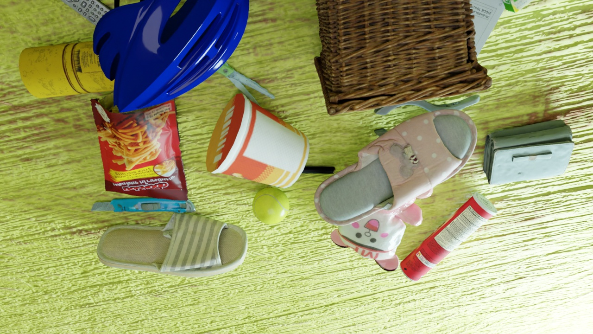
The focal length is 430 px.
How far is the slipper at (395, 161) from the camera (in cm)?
65.4
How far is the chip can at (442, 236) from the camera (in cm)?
82.9
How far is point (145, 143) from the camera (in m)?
0.659
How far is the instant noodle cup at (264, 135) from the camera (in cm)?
65.3
